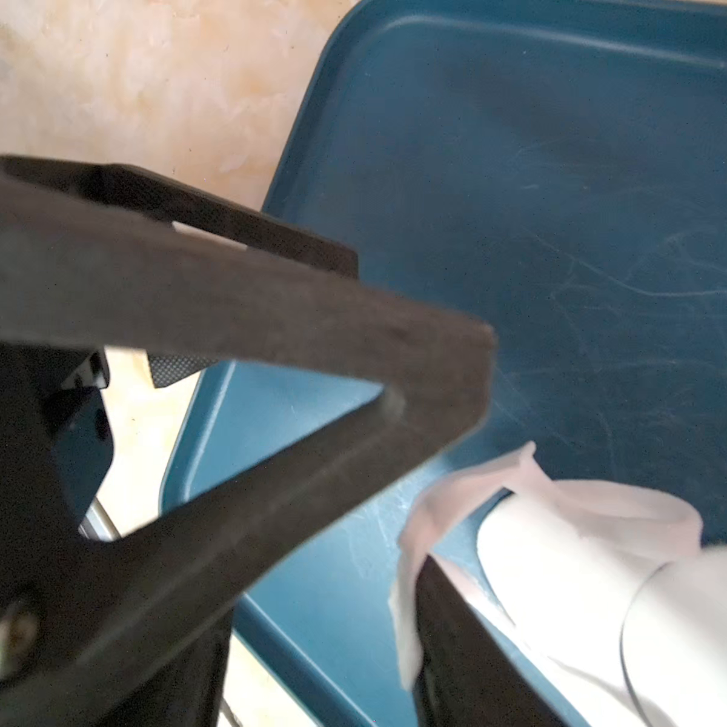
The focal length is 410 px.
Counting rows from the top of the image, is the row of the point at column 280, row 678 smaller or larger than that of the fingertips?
larger
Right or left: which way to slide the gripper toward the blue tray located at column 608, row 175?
right
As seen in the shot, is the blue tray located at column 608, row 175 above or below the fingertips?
above
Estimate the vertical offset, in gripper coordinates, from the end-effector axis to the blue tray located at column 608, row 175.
up: 3.1 in
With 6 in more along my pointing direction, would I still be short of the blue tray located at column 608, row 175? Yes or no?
no
